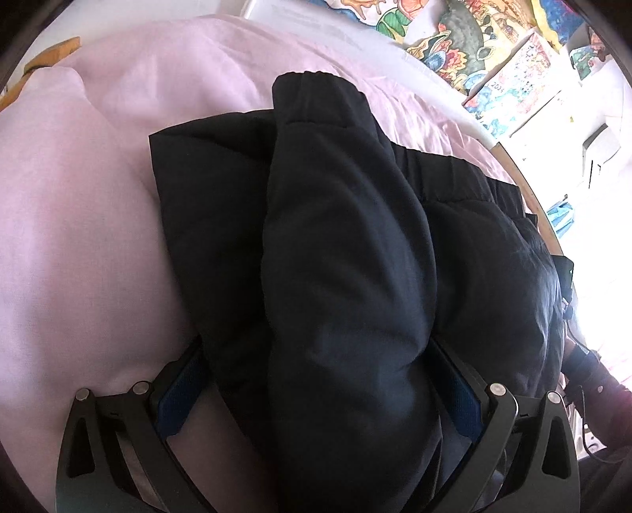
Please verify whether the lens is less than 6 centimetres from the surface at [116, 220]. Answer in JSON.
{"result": false}

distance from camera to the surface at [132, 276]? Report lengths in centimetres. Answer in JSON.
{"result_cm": 8}

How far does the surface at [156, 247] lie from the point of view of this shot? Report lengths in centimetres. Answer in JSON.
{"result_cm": 9}

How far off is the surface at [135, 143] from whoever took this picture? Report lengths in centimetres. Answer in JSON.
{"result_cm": 9}

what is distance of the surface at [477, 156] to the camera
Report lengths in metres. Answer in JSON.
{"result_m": 0.44}

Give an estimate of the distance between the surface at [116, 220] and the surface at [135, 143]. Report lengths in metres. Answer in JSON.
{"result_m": 0.05}

